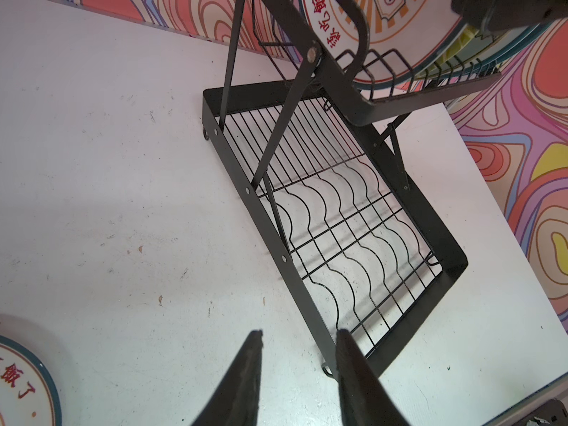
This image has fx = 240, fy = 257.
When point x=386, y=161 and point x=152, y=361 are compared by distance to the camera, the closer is point x=152, y=361.
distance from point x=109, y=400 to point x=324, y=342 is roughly 219 mm
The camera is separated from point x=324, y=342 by 277 mm.
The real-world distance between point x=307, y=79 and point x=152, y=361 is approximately 299 mm.
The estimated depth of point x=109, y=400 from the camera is 243 mm.
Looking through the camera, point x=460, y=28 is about 146 mm away.
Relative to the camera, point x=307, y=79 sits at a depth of 169 mm.
